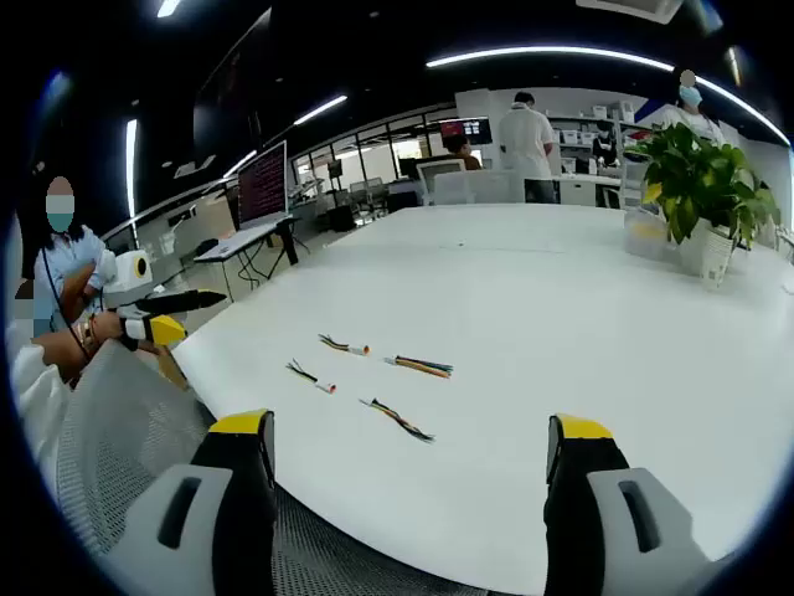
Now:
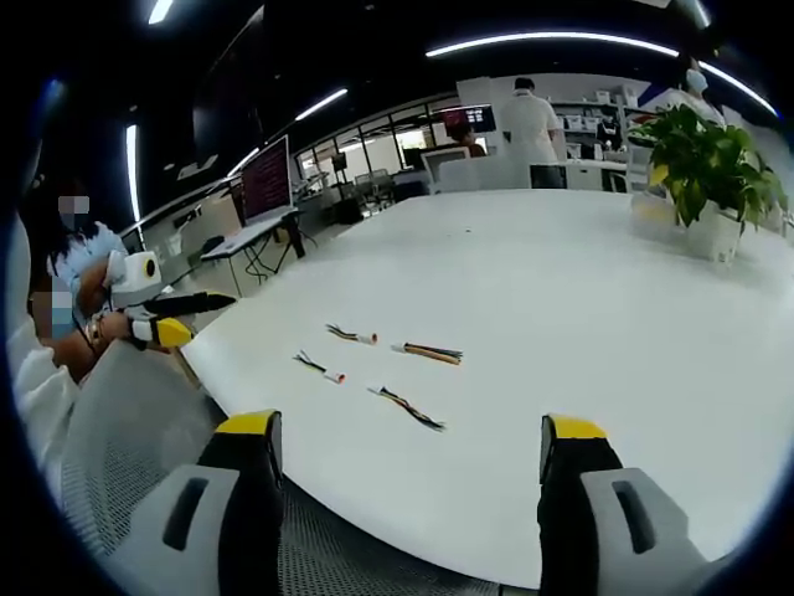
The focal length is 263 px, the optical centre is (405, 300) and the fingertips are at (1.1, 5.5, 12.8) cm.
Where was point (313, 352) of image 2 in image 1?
[305, 361]
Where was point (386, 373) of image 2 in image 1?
[377, 384]
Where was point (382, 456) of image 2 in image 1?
[373, 466]
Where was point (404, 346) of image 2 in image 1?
[395, 359]
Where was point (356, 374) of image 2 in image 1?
[348, 385]
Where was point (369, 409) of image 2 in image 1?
[359, 420]
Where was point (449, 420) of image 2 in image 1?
[438, 432]
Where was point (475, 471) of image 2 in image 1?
[465, 482]
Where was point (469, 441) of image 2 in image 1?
[460, 454]
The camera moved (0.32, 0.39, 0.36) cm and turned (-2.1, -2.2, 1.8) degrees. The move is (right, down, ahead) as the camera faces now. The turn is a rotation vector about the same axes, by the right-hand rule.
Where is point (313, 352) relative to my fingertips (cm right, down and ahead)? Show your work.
Same point in image 1: (305, 361)
Lens distortion: small
With the camera's turn undone = (305, 361) rotated by (2.1, 2.2, -1.8) degrees = (319, 353)
Shift in x = 319 - 313 = 6 px, too small to triangulate
Estimated depth: about 33.4 cm
Right of the camera: about -12.5 cm
Down from the camera: about 6.9 cm
From the fingertips = (right, down, depth) - fingertips = (-12.5, 6.9, 33.4) - (1.1, 5.5, 12.8) = (-13.6, 1.4, 20.6) cm
Is that point where the fingertips would close? no
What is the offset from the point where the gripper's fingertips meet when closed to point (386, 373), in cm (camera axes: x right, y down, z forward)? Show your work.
Same point in image 1: (377, 384)
Lens distortion: small
With the camera's turn undone = (377, 384) rotated by (2.1, 2.2, -1.8) degrees = (390, 374)
Shift in x = 390 - 386 = 4 px, too small to triangulate
Estimated depth: about 27.2 cm
Right of the camera: about -2.0 cm
Down from the camera: about 7.7 cm
From the fingertips = (right, down, depth) - fingertips = (-2.0, 7.7, 27.2) - (1.1, 5.5, 12.8) = (-3.1, 2.2, 14.4) cm
Is that point where the fingertips would close? no
